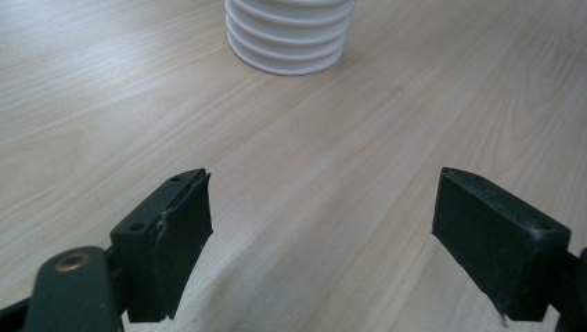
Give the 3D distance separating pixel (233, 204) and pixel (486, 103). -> 19.5 centimeters
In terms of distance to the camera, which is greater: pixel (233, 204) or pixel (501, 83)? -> Pixel (501, 83)
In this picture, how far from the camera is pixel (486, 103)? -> 21.7 centimeters
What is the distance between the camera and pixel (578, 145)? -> 20.2 centimeters
